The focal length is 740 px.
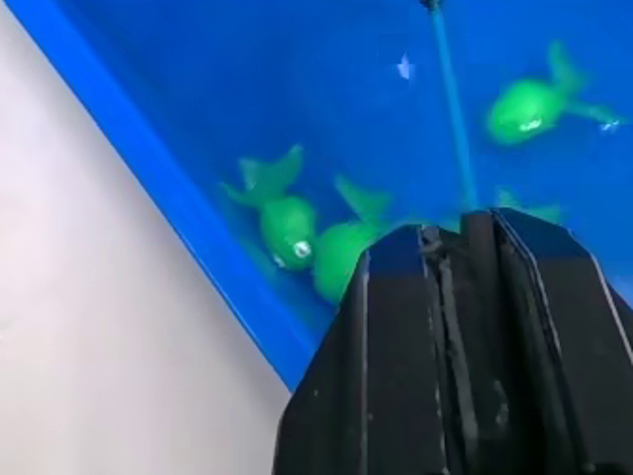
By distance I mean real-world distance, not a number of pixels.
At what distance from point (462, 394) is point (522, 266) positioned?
0.049 feet

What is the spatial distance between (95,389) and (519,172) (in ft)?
0.477

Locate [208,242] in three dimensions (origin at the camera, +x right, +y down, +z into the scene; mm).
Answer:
(-23, 1, 167)

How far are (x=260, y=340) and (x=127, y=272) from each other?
101 millimetres

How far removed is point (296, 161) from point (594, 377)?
0.179 m

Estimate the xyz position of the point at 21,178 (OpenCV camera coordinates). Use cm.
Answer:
(-10.0, -2.1, 26.5)

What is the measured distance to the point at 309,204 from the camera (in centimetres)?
22.6

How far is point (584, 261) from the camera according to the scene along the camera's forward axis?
0.071 meters

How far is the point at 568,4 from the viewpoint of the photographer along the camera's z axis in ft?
0.738

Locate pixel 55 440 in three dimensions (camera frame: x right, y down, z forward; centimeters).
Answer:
(-7.8, 6.1, 23.6)

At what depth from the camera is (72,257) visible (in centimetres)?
25.1

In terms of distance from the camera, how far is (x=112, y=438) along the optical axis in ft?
0.762

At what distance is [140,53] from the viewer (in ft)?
0.862

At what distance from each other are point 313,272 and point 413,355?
0.152 metres

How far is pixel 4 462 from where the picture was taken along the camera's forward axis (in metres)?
0.237

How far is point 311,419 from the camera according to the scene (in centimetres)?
6.3

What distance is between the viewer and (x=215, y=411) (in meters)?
0.225

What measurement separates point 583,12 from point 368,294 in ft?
0.620
